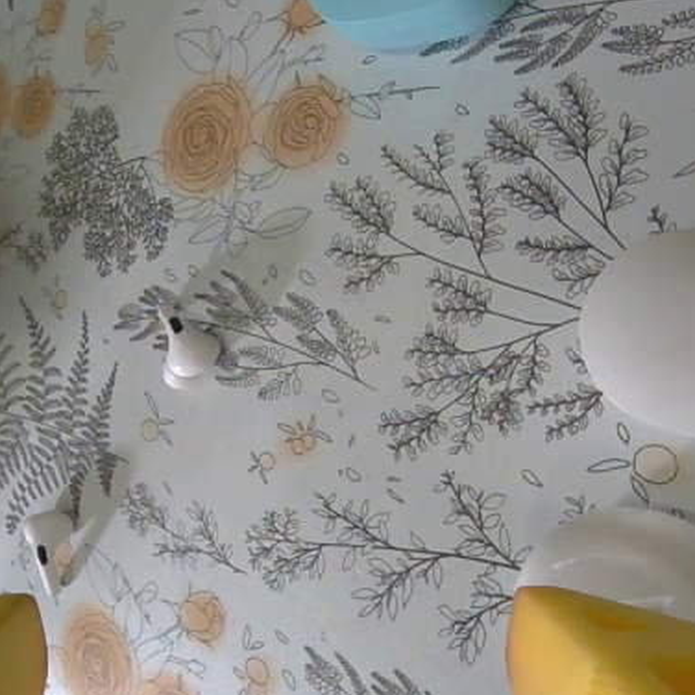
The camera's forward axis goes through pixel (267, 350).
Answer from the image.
Operator: With x forward, y left, z up as the camera axes, give the position of the earbud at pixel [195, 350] relative to the gripper's fingertips in inches.
Robot: (5.4, 1.0, 1.4)
